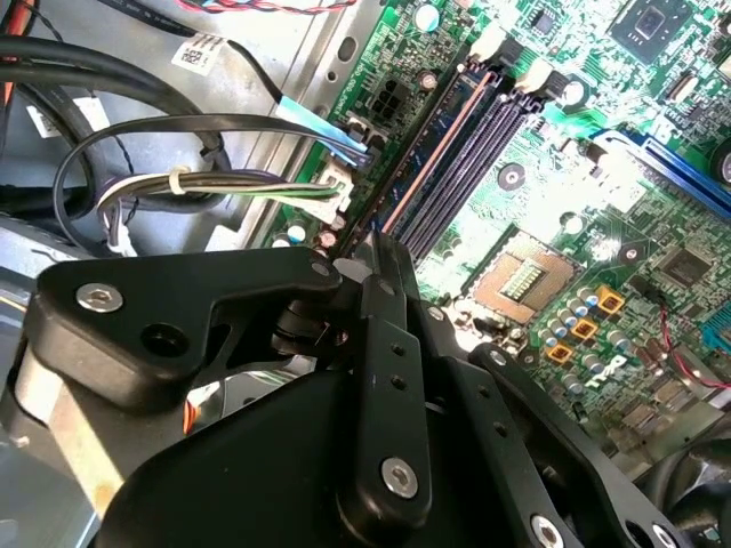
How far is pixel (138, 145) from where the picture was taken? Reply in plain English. From the lens, pixel (138, 145) is about 19.5 centimetres away.
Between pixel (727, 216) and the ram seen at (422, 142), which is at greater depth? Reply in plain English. Checking pixel (727, 216) against the ram seen at (422, 142), the farther from the camera turns out to be pixel (727, 216).
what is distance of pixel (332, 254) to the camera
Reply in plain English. The depth of pixel (332, 254) is 20.0 centimetres.
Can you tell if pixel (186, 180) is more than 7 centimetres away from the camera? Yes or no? Yes.
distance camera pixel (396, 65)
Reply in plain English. Measured from the camera, pixel (396, 65) is 17.1 centimetres away.
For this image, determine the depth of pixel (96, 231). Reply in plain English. In this image, the depth of pixel (96, 231) is roughly 18.1 centimetres.
